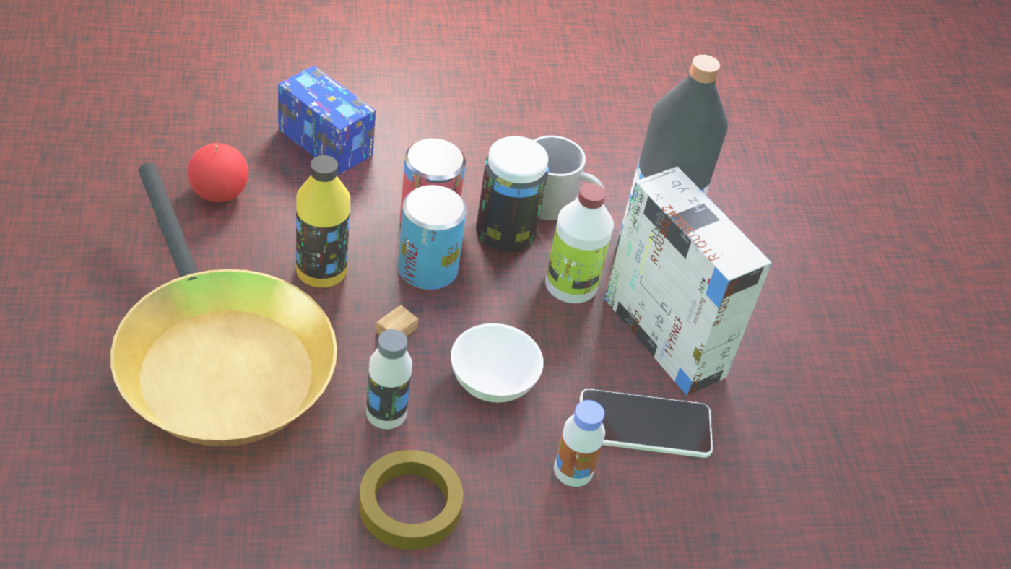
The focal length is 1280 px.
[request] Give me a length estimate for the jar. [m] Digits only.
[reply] 0.14
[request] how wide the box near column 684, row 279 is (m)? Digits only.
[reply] 0.19
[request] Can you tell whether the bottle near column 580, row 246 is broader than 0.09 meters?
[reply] no
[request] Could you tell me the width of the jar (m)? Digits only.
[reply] 0.07
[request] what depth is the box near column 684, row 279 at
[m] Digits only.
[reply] 1.41
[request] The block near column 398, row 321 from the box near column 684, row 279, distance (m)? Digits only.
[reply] 0.33
